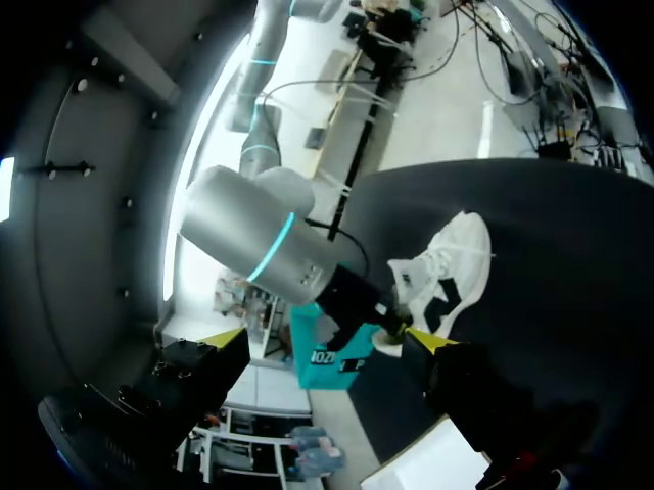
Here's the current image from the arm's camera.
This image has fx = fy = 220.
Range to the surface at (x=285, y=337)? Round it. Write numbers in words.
Three hundred thirty-eight centimetres
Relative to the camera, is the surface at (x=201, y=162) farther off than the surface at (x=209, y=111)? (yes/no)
Yes
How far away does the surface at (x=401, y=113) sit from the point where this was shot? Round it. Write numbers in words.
Two hundred twenty-four centimetres
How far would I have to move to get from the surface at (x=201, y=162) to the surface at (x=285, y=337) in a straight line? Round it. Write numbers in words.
Three hundred ten centimetres
